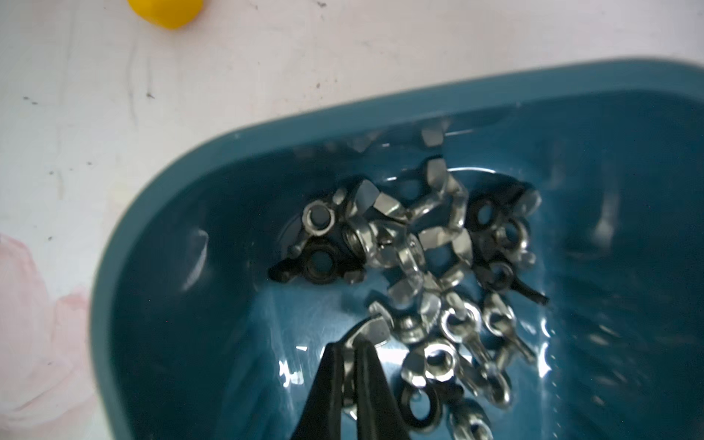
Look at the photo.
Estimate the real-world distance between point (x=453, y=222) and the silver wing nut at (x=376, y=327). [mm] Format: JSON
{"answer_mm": 57}

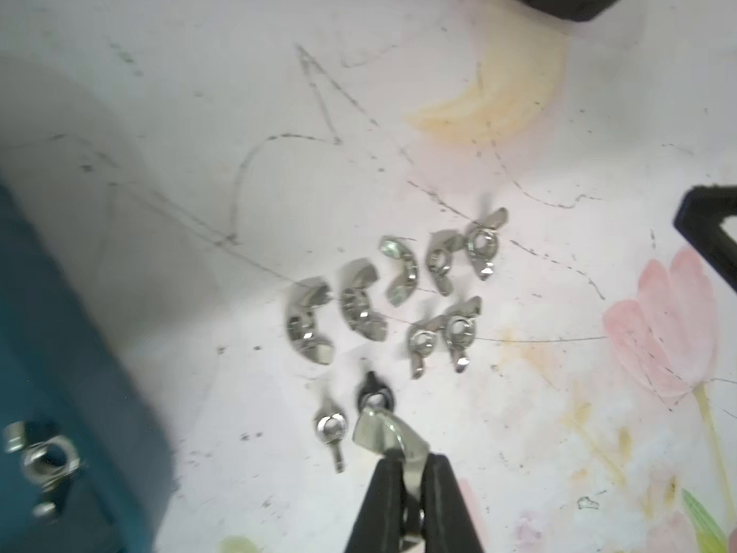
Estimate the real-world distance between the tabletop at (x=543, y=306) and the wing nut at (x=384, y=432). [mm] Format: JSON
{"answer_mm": 165}

